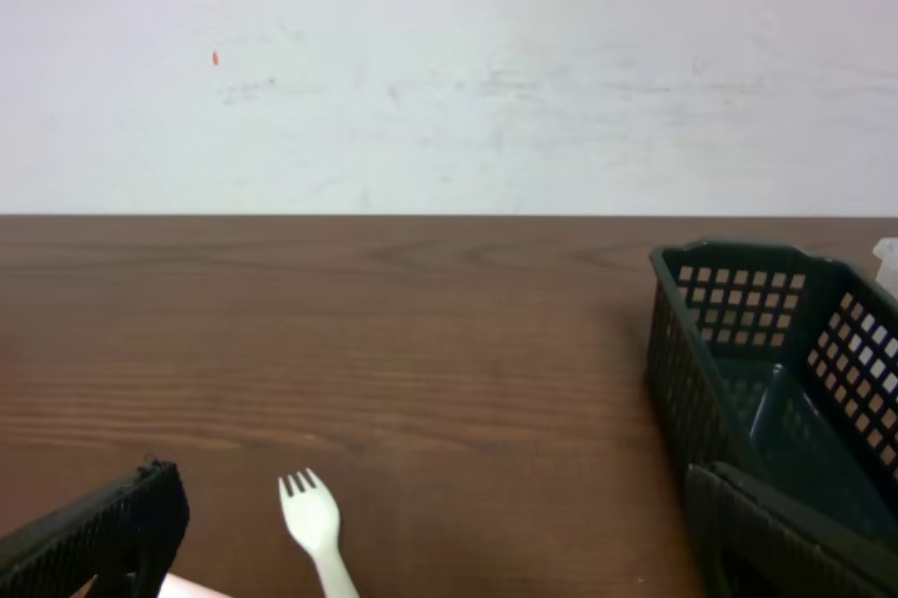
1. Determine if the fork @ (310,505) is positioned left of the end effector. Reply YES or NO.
YES
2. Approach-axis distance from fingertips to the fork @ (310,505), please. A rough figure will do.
Around 0.13 m forward.
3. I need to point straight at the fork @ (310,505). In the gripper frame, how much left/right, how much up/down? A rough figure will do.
It's 0.06 m left and 0.15 m down in the gripper's frame.
